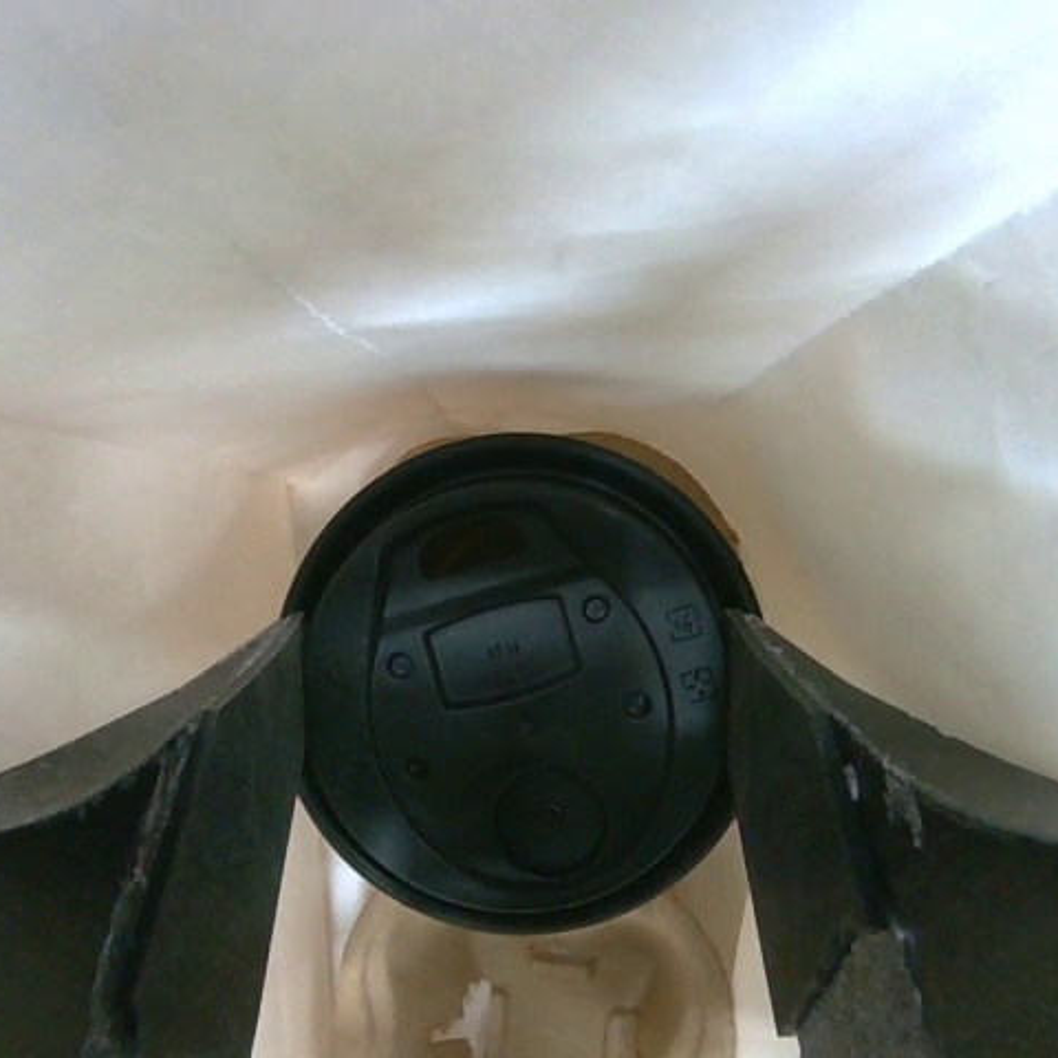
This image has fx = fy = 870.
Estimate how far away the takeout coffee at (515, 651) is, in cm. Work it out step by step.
Real size ≈ 8.7 cm
Edges: (484, 929), (539, 438)
Size in the image = sqrt((539 - 484)^2 + (929 - 438)^2) = 494 px
Distance from the camera = focal length * real size / size in the image = 870 * 8.7 / 494 = 15.3 cm
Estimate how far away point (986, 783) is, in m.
0.079
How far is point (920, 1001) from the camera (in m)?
0.076
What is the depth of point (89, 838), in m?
0.071
